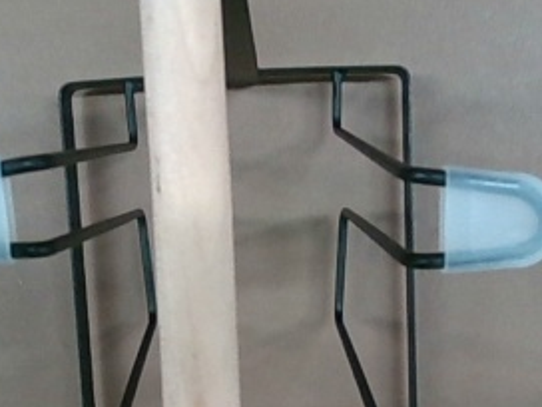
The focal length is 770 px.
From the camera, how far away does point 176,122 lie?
0.127m

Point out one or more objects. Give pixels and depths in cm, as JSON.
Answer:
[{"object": "rod", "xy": [194, 310], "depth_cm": 12.8}]

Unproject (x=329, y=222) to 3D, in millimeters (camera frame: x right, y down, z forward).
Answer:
(23, 8, 307)

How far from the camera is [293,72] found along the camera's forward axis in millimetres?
302

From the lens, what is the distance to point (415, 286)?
12.09 inches

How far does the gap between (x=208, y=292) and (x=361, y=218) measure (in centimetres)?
18.4

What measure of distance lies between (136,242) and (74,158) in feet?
0.135

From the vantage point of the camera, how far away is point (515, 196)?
0.505 ft

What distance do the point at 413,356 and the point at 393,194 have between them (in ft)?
0.215

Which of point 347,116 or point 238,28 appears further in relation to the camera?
point 347,116

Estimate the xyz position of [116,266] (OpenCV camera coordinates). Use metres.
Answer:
(-0.062, 0.025, 0.308)

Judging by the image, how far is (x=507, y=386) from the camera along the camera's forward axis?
308 millimetres

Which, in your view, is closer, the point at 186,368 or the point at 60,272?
the point at 186,368

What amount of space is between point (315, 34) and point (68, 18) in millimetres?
96

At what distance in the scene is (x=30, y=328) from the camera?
0.309 meters

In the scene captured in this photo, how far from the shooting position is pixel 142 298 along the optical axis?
1.013 feet

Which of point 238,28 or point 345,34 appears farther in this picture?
point 345,34

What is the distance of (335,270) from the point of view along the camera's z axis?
307 mm
